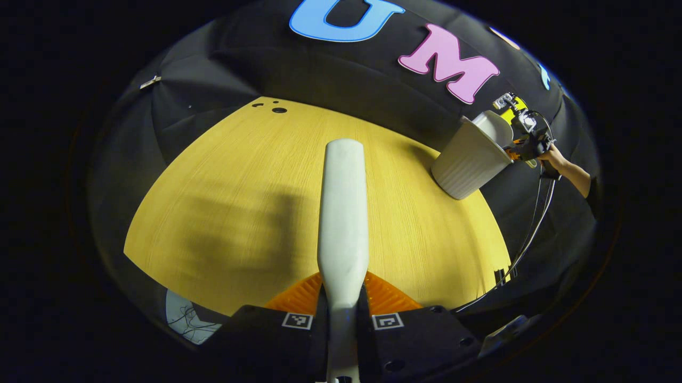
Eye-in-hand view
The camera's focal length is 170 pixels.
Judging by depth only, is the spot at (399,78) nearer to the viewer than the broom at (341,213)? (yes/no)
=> No.
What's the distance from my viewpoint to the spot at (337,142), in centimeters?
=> 14.4 cm.
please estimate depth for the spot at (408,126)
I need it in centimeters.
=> 64.4 cm.
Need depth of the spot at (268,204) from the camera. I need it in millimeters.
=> 268 mm.
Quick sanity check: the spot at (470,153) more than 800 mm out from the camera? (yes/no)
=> No.
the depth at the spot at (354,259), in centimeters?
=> 9.8 cm.
